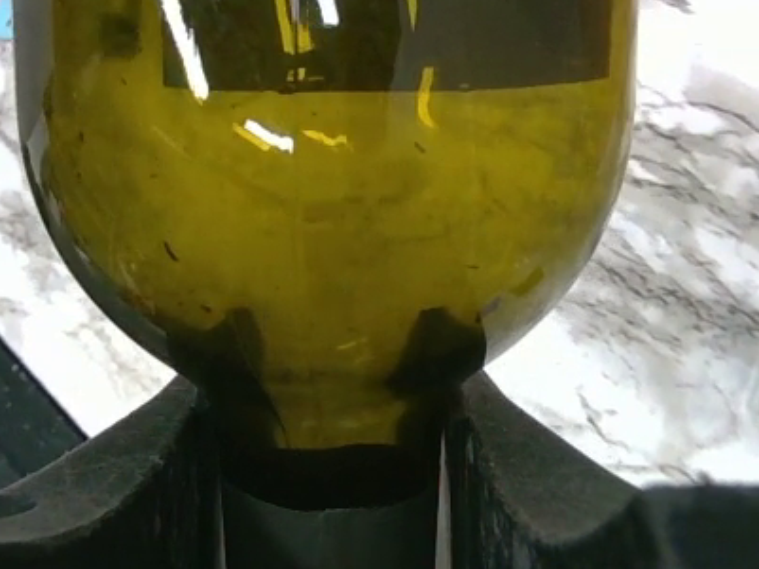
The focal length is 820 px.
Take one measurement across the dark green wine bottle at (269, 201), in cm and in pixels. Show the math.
Physical span ≈ 7.3 cm
Edges: (71, 264), (630, 87)
Apparent span = √((630 − 71)² + (264 − 87)²) = 586 px
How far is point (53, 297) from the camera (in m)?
0.486
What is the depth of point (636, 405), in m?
0.377
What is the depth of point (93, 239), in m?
0.098
